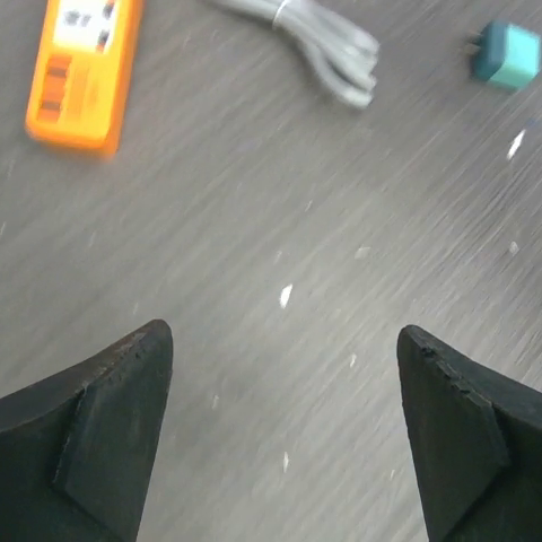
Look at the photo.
Tapping the teal plug on its left side as the camera sees it: will that move the teal plug away from the orange power strip?
=> yes
If a sheet were pulled sideways across the picture so it covered the orange power strip before the teal plug, which side would it come from, left or right?
=> left
